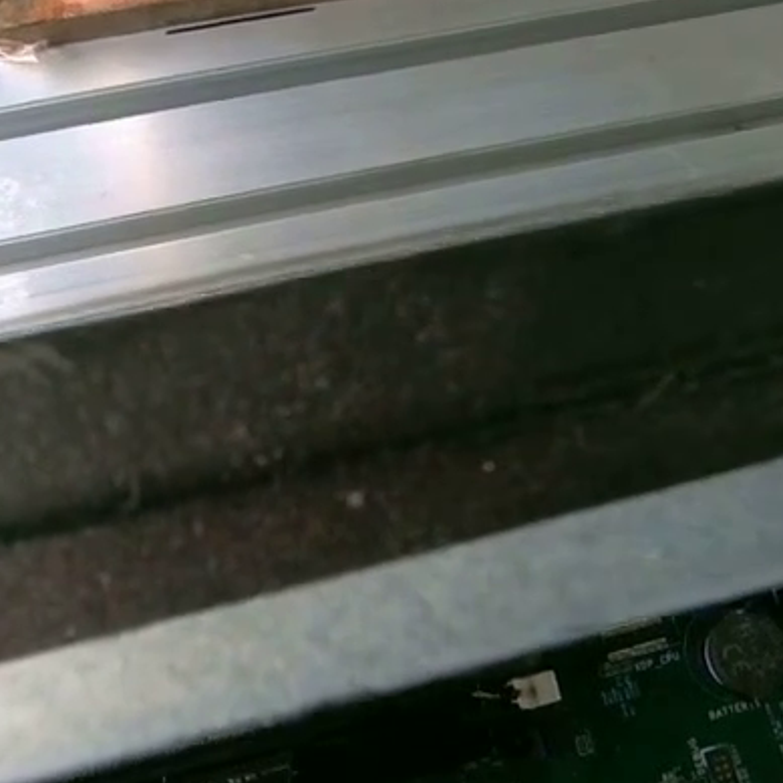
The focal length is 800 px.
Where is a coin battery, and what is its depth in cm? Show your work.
Pixel: (745, 651)
Endpoints: (717, 621), (781, 685)
Apparent span = √((781 − 717)² + (685 − 621)²) = 91 px
Real span ≈ 2.0 cm
Depth = focal length × real span / apparent span = 800 × 2.0 / 91 = 17.6 cm
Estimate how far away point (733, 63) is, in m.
0.24
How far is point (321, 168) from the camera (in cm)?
22.4
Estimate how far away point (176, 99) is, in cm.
22.5
